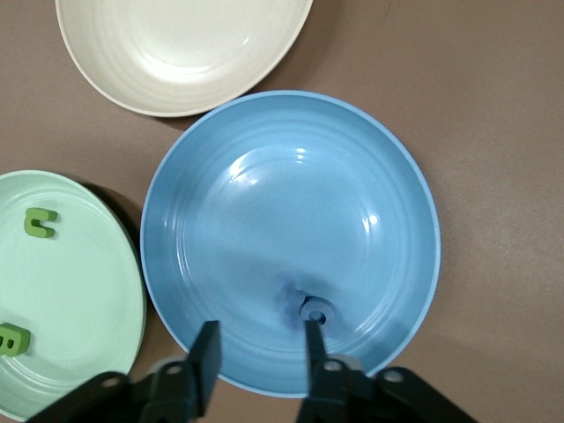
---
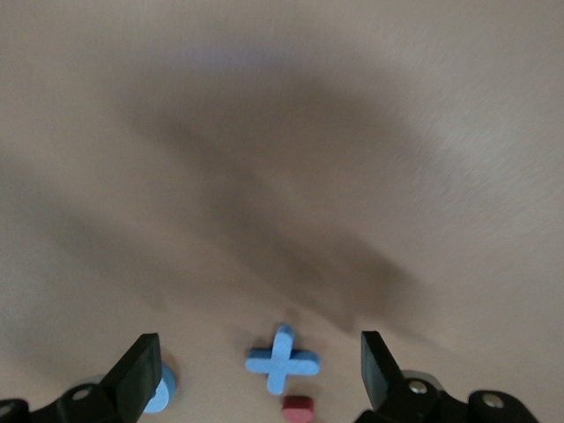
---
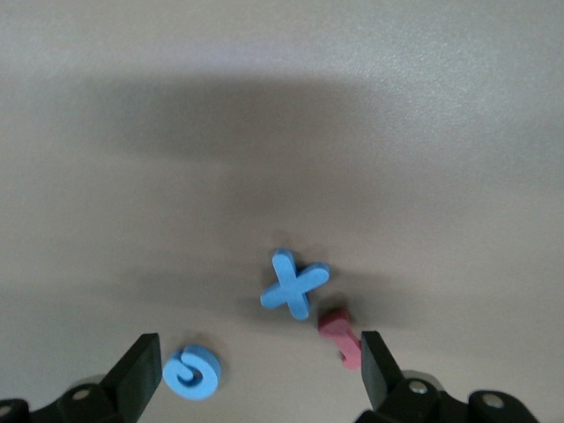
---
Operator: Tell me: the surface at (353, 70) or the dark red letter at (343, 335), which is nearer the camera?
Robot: the surface at (353, 70)
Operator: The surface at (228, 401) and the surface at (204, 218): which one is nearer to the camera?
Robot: the surface at (204, 218)
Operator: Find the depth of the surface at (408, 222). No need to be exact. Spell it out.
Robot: sixteen centimetres
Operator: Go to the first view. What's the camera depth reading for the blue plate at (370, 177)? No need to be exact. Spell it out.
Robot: twenty-two centimetres
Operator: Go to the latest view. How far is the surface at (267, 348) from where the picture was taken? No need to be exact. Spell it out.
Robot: nineteen centimetres
